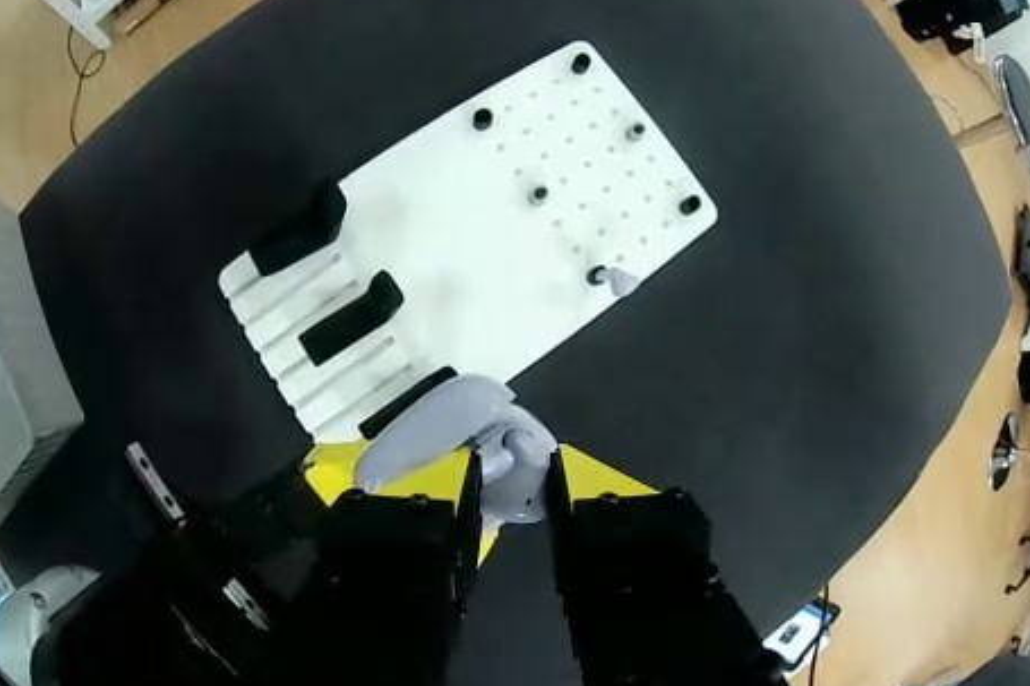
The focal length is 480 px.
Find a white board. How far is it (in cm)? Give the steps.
Location: (492, 261)
Endpoints: (393, 148), (538, 358)
Apparent size = √((538 - 393)² + (358 - 148)²) = 255 px
True size ≈ 15.8 cm
Distance from the camera = focal length × true size / apparent size = 480 × 15.8 / 255 = 29.7 cm
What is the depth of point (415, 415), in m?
0.11
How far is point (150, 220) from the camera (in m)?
0.26
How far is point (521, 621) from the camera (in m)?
0.27
